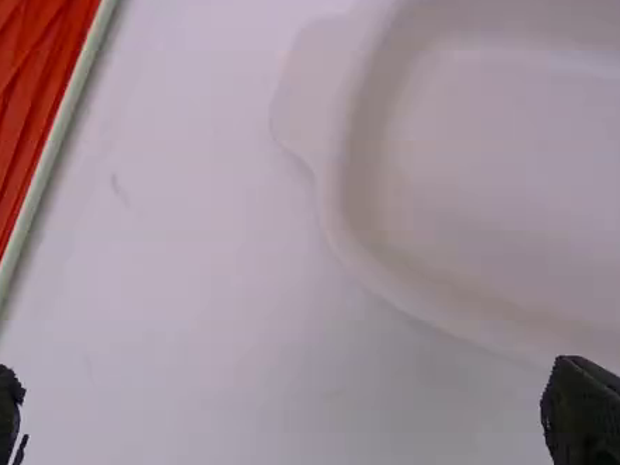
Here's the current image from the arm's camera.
* **the white shallow dish at (508, 128) distance along gripper axis:** 15 cm.
* **left or right the white shallow dish at (508, 128):** Right.
